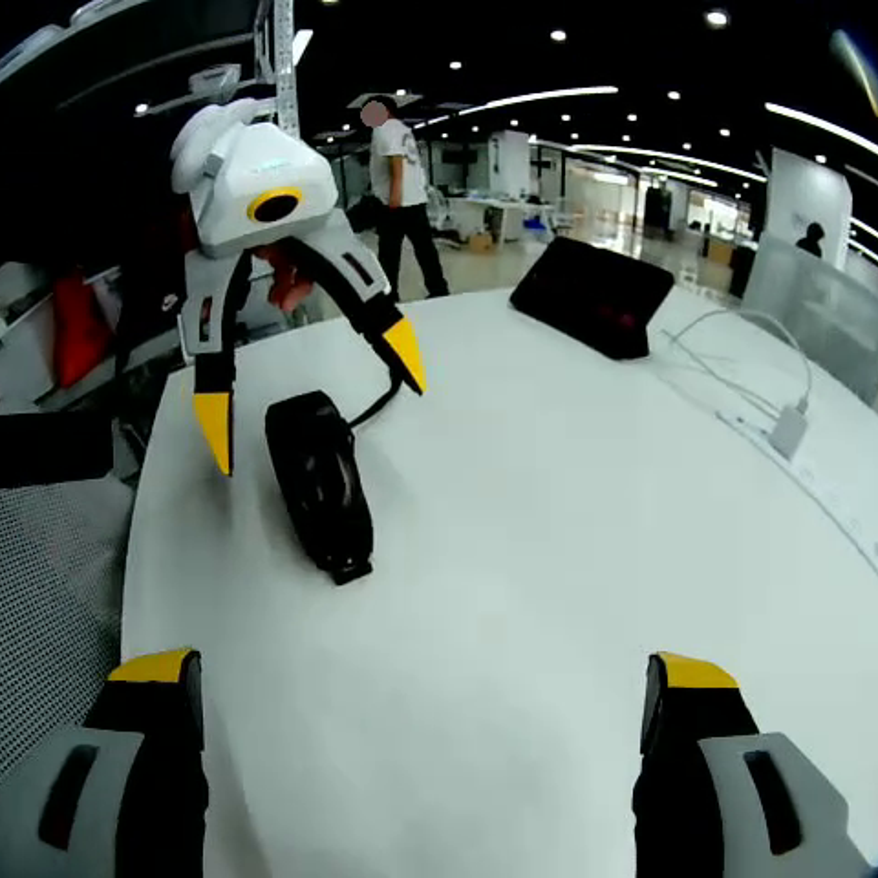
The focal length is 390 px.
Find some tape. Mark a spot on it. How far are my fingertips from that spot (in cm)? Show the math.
Where the fingertips would meet: at (436, 641), depth ~ 12.5 cm
Tape: at (322, 480), depth ~ 20.0 cm
Forward = object depth - fingertip depth = 20.0 - 12.5 = 7.5 cm
Right of the fingertips ~ -5.8 cm
Down from the fingertips ~ -5.3 cm
Distance = sqrt(forward**2 + right**2 + down**2) = sqrt(7.5**2 + (-5.8)**2 + (-5.3)**2) = 10.9 cm
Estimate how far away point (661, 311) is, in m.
0.553
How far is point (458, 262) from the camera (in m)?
3.468
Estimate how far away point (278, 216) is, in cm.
14.7
